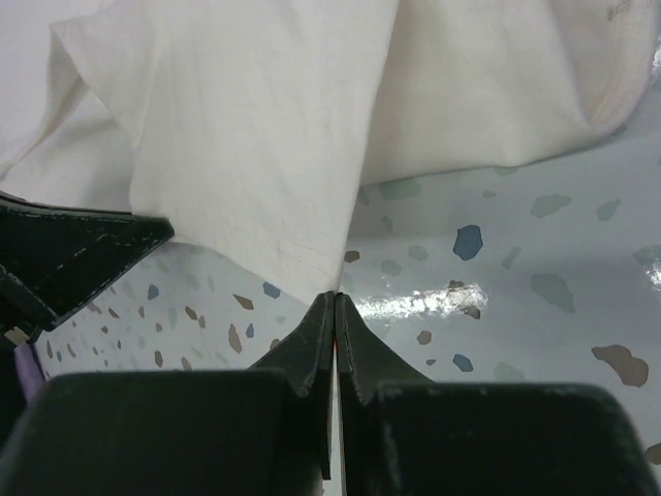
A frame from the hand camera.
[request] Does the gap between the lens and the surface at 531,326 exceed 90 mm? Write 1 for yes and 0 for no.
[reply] 1
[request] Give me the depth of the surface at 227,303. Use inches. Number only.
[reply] 10.7
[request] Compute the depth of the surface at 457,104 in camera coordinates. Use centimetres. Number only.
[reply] 15.8
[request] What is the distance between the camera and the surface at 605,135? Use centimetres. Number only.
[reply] 13.7
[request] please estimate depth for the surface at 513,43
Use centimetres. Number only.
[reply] 13.9
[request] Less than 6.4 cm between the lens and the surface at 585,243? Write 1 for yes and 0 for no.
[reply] 0
